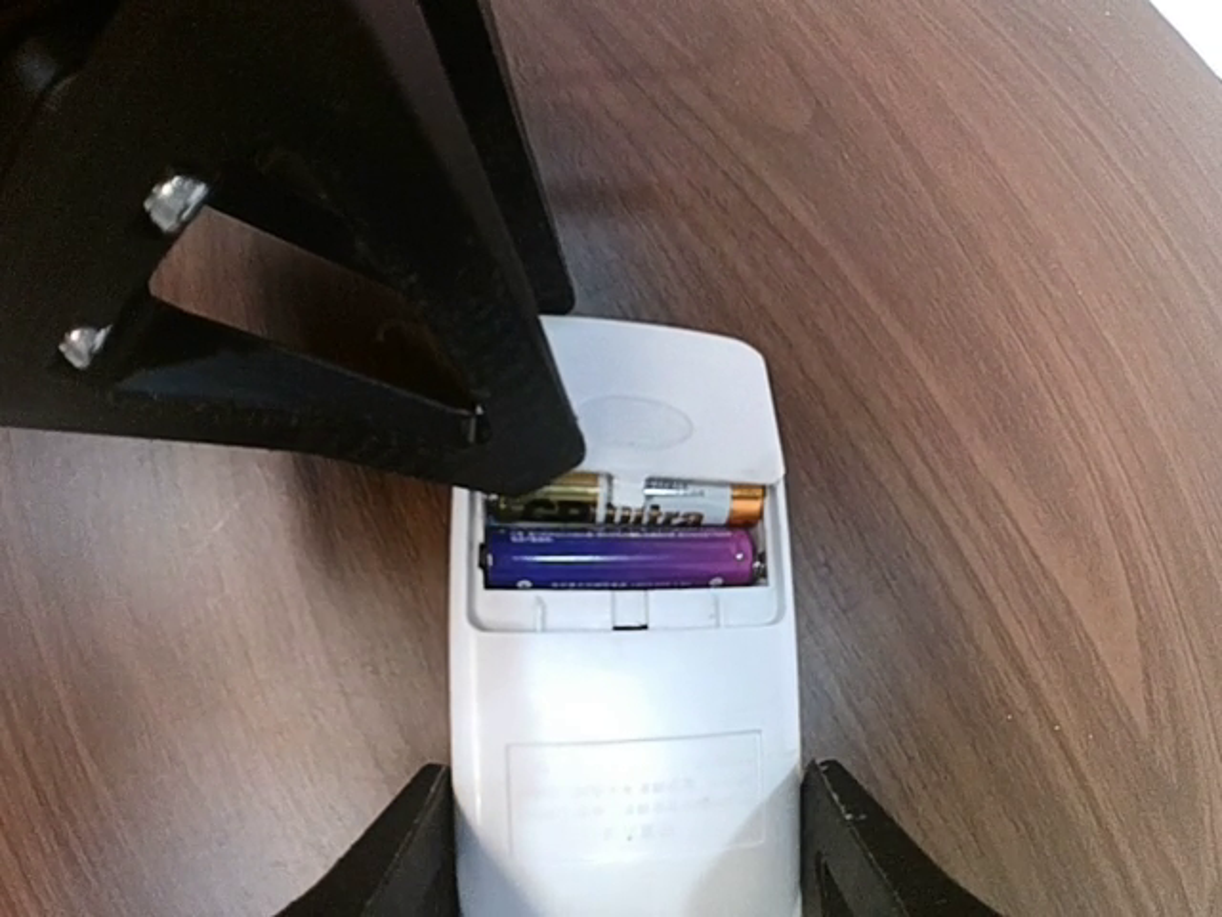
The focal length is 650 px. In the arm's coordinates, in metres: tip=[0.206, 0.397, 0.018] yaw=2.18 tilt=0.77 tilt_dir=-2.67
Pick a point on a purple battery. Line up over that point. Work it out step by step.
Purple battery: at (524, 558)
Where the gripper would land: (631, 801)
Gap right in the picture ≈ -0.016 m
Gap up in the picture ≈ 0.038 m
Picture right, in the arm's axes = (cos(yaw), sin(yaw)) = (cos(2.18), sin(2.18)) = (-0.572, 0.820)
Picture up, in the arm's axes = (-sin(yaw), cos(yaw)) = (-0.820, -0.572)
Move = gap right * picture right + gap up * picture up = -0.016 * (-0.572, 0.820) + 0.038 * (-0.820, -0.572) = (-0.022, -0.035) m
Goal = tip + move = (0.206, 0.397) + (-0.022, -0.035) = (0.184, 0.362) m
Length of the move = sqrt((-0.022)^2 + (-0.035)^2) = 0.041 m
Lined up before the move (within 0.02 m)? 0.041 >= 0.02, so no
